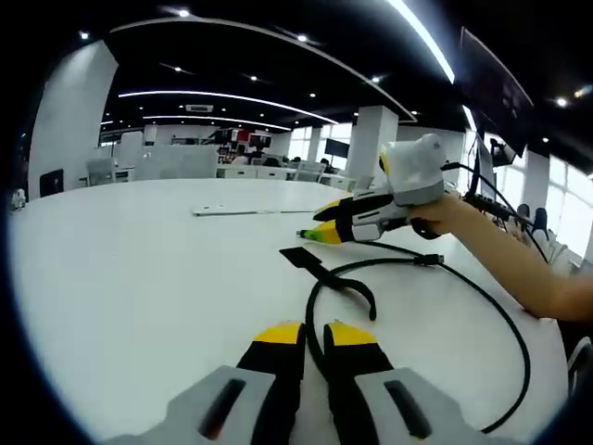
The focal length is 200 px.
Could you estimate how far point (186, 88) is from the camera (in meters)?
3.194

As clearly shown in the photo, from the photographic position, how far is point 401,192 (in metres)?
0.191

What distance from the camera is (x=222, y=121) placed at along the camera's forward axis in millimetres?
5292

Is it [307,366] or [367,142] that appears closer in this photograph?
[307,366]

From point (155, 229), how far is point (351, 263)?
282 mm

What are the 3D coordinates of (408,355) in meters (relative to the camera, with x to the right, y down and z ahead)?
(0.068, 0.089, 0.105)

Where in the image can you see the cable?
(487,297)

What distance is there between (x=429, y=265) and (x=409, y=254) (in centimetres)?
4.3

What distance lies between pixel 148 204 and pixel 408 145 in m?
0.491

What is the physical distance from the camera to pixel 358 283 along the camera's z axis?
169 mm

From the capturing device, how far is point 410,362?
0.326ft

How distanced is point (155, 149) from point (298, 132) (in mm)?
5417

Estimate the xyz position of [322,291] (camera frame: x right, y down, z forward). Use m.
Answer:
(0.010, 0.057, 0.174)

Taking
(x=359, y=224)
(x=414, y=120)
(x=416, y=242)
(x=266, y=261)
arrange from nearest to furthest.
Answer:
1. (x=266, y=261)
2. (x=359, y=224)
3. (x=416, y=242)
4. (x=414, y=120)

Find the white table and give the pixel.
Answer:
(139,278)

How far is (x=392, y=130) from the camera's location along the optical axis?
3.934m

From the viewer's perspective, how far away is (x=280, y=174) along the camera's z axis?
258.6 cm

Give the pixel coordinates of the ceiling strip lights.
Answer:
(423, 34)

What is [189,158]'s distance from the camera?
814 mm

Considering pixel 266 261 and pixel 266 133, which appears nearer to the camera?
pixel 266 261
